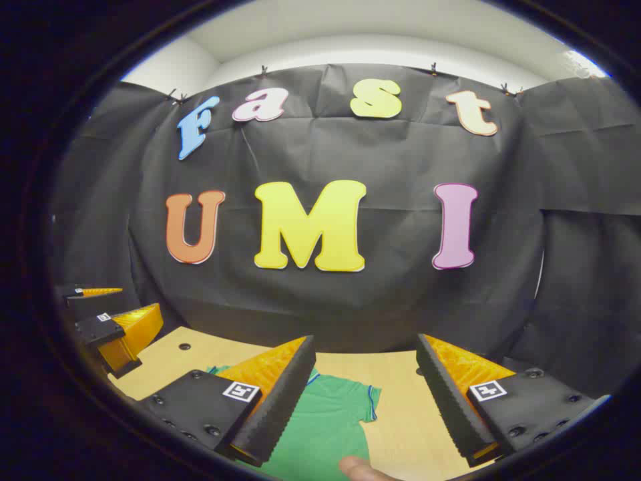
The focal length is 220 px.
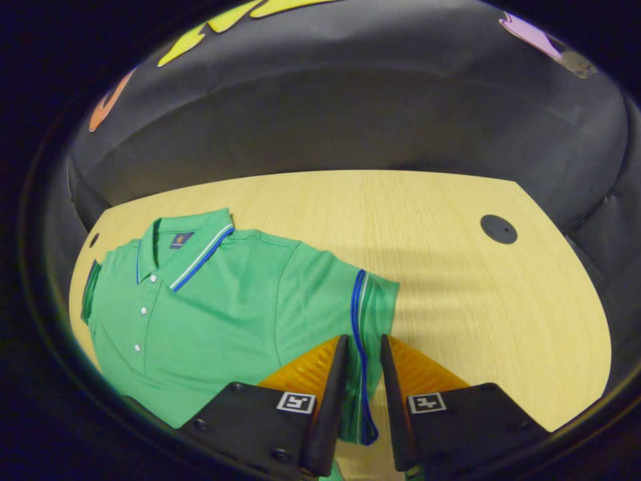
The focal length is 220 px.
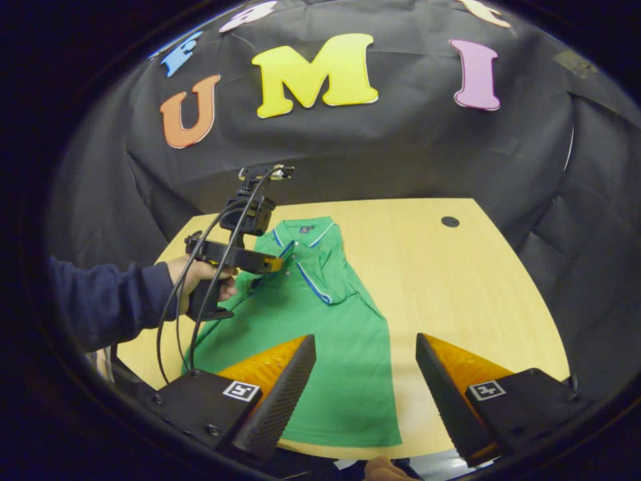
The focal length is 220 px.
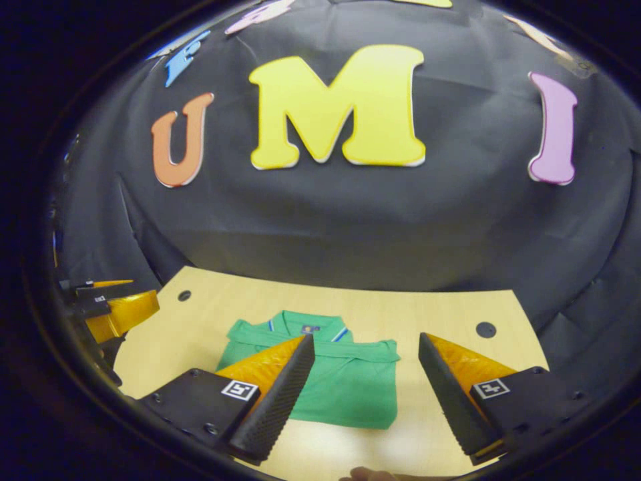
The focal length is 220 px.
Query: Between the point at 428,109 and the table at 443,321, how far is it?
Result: 50.7 cm
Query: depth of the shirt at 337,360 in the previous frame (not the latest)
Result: 29.0 cm
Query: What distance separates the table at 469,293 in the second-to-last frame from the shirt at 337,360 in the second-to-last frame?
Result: 28.4 cm
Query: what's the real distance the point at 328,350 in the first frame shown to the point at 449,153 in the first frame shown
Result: 89.8 cm
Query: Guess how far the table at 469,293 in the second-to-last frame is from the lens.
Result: 32.6 cm
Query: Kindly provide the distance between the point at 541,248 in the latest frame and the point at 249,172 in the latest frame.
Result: 73.3 cm
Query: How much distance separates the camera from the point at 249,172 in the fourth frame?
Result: 43.4 cm
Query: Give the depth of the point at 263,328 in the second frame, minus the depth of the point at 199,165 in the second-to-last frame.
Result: -50.3 cm
